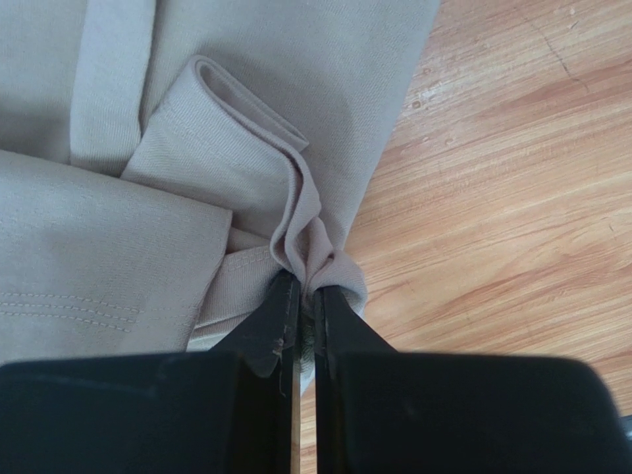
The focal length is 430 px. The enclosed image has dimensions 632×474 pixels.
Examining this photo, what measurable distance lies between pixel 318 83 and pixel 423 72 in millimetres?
40

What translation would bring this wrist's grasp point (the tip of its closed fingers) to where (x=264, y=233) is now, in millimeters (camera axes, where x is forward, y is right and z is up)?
(26, -19, 18)

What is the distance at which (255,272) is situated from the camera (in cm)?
15.9

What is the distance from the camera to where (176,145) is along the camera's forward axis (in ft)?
0.507

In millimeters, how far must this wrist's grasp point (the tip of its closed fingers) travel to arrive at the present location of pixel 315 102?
67

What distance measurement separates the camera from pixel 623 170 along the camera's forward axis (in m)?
0.186

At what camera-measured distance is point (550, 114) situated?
170 millimetres

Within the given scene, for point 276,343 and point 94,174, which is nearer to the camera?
point 276,343

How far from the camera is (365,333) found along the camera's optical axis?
0.303 ft

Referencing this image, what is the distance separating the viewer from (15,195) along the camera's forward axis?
0.152 metres

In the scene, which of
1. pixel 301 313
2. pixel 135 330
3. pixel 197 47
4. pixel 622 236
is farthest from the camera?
pixel 622 236

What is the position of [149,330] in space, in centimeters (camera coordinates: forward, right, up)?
(16.6, -6.6, -3.7)

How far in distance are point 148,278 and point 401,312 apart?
5.14 inches

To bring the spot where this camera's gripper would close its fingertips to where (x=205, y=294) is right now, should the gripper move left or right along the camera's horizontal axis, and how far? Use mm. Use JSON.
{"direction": "left", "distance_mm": 41}

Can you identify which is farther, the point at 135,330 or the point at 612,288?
the point at 612,288

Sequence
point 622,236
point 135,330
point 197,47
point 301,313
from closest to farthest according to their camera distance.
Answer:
point 301,313
point 197,47
point 135,330
point 622,236

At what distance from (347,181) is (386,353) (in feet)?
0.461

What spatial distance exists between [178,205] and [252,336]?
8.5 cm

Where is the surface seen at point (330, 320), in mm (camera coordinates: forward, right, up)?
(99, 3, -20)

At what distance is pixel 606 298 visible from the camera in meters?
0.231

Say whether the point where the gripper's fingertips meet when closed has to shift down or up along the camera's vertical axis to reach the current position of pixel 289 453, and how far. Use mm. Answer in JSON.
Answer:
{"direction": "down", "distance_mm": 17}

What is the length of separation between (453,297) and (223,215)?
0.131 metres

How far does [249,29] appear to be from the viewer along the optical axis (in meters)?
0.144

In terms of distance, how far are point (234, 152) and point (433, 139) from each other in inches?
3.16

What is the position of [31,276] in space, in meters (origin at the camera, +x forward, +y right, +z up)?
(0.161, -0.109, -0.015)

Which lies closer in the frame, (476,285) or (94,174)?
(94,174)

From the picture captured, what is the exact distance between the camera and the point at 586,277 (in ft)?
0.725
